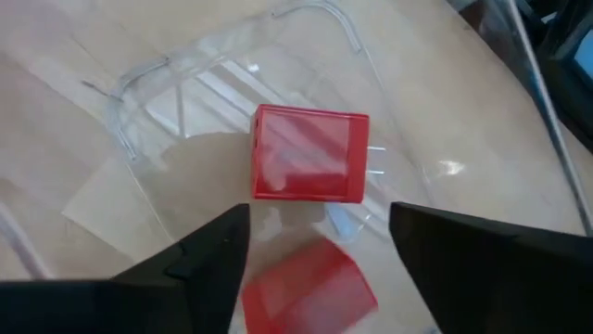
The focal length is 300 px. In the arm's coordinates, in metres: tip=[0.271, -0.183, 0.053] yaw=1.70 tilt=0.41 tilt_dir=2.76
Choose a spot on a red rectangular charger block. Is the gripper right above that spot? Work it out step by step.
Red rectangular charger block: pixel (309, 140)
Going straight down, the gripper lands at: (301, 203)
Error right in the picture ≈ 0.005 m
Error up in the picture ≈ 0.030 m
Picture right, in the arm's axes = (cos(yaw), sin(yaw)) = (cos(1.70), sin(1.70)) = (-0.129, 0.992)
Picture up, in the arm's axes = (-sin(yaw), cos(yaw)) = (-0.992, -0.129)
Move = error right × picture right + error up × picture up = 0.005 × (-0.129, 0.992) + 0.030 × (-0.992, -0.129) = (-0.030, 0.001) m
Goal = tip + move = (0.271, -0.183) + (-0.030, 0.001) = (0.241, -0.182) m
Length of the move = √((-0.030)² + 0.001²) = 0.030 m
Lined up (within 0.02 m)? 0.030 ≥ 0.02, so no
